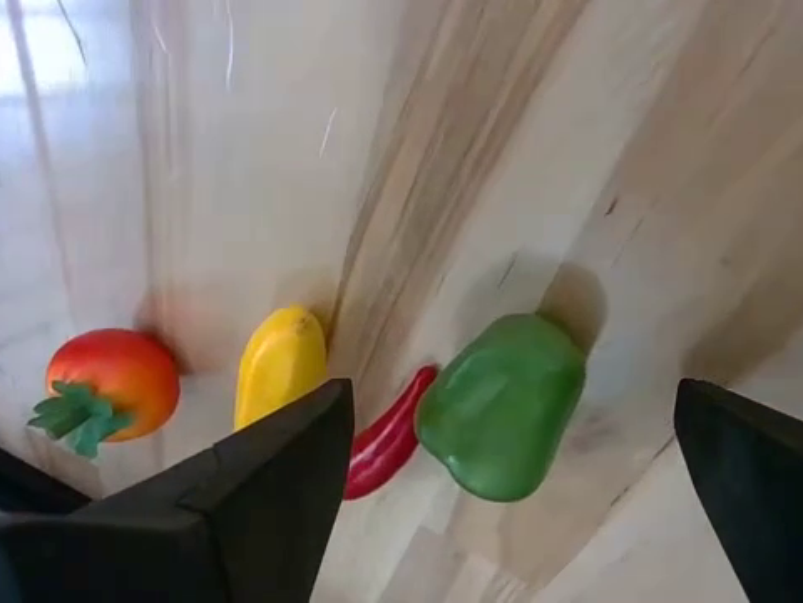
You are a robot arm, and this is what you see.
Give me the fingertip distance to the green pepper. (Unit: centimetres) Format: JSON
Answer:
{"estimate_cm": 0.8}
